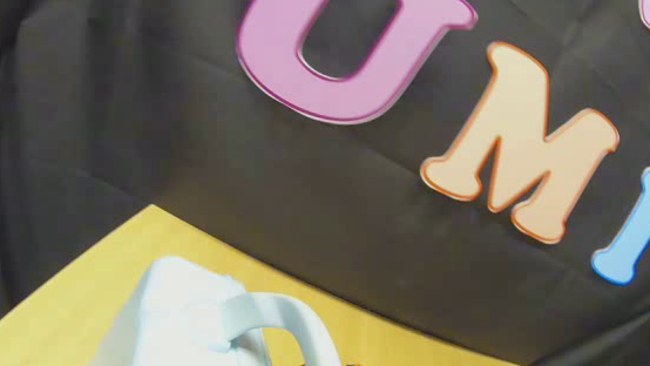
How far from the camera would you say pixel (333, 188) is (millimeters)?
Approx. 610 millimeters.
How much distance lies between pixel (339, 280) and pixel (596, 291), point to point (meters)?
Approx. 0.578 meters.
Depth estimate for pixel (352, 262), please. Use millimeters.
Approx. 669 millimeters.
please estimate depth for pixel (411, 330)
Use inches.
Approx. 27.6 inches.
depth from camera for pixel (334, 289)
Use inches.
Approx. 27.8 inches.
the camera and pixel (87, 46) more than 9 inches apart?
Yes.
